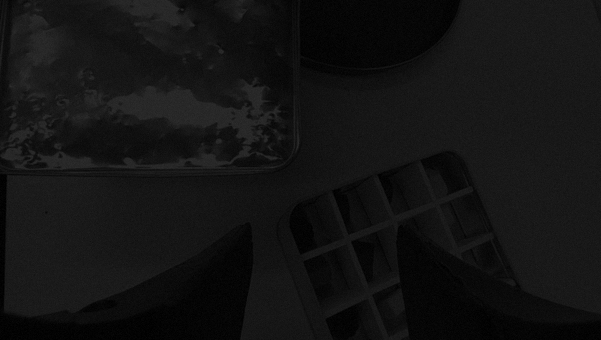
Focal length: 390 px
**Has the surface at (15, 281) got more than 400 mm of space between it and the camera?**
Nope.

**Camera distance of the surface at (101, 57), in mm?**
242

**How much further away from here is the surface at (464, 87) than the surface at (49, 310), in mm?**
136

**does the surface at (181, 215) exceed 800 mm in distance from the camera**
Nope.

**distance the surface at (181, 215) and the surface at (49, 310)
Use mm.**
121

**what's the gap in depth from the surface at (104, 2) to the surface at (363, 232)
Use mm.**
70

